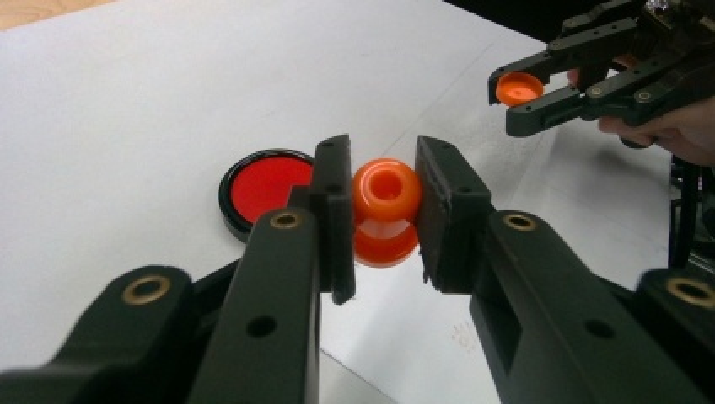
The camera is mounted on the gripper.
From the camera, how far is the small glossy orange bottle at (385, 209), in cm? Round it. The small glossy orange bottle at (385, 209) sits about 10 cm away.
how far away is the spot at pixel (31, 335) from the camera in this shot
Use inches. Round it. Roughly 6 in from the viewpoint.
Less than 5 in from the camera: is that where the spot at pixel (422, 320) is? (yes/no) No.
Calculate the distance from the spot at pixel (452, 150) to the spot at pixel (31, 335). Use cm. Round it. Around 19 cm.
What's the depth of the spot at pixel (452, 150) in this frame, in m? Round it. 0.10 m or so.
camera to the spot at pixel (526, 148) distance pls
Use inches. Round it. Looks like 12 in.
